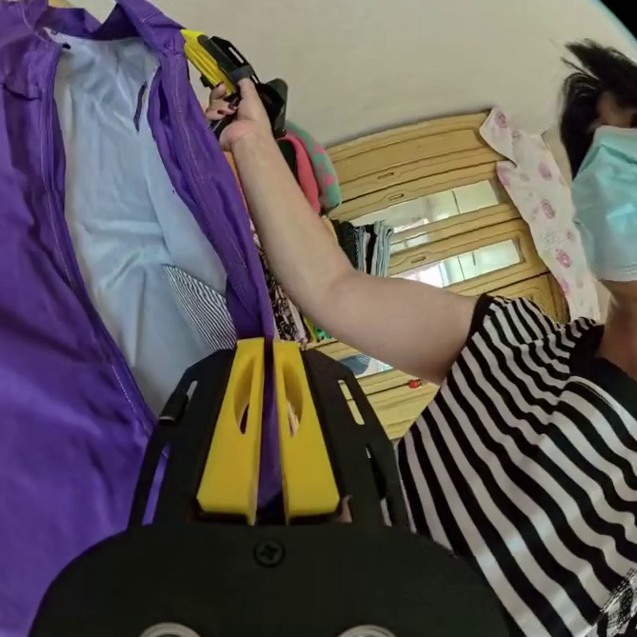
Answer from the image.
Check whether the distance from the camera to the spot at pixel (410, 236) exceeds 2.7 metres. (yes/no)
no
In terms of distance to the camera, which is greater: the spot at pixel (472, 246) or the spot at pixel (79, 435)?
the spot at pixel (472, 246)
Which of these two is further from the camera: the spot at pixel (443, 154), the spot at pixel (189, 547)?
the spot at pixel (443, 154)
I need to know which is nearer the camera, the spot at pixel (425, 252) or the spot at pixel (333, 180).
the spot at pixel (333, 180)
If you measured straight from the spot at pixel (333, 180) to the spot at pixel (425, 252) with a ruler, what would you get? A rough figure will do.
0.7 metres
